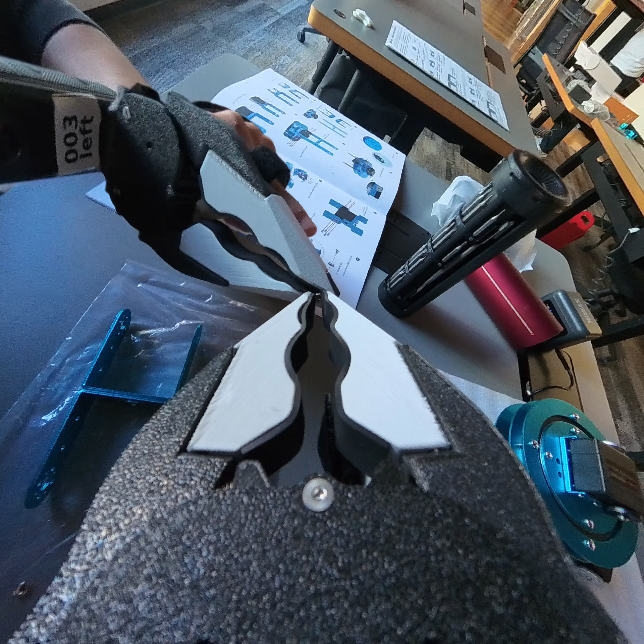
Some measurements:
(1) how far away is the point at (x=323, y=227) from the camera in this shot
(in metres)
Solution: Seen from the camera, the point at (x=323, y=227) lies at a depth of 0.347 m.
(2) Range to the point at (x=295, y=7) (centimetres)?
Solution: Looking through the camera, the point at (x=295, y=7) is about 256.3 cm away.
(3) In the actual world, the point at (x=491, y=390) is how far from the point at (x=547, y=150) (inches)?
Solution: From the point at (x=491, y=390) to the point at (x=547, y=150) it is 111.5 in.
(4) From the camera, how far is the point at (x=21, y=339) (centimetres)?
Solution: The camera sees the point at (x=21, y=339) at a depth of 19.2 cm.
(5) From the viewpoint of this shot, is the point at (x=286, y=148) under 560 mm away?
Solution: yes
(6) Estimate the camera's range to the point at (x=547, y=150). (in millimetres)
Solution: The range from the camera to the point at (x=547, y=150) is 2162 mm.
